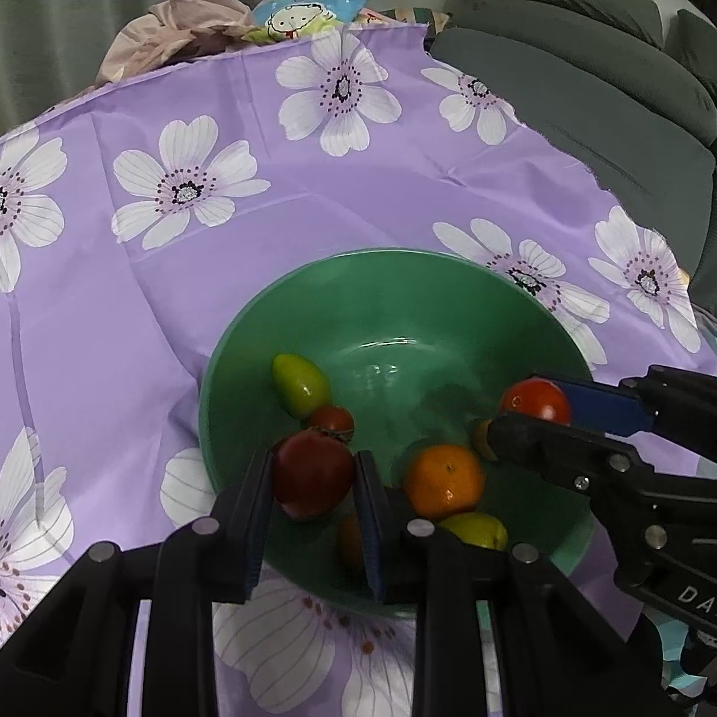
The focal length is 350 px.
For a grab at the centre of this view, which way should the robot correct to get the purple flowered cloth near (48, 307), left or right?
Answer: Left
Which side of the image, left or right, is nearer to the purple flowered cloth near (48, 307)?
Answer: Left
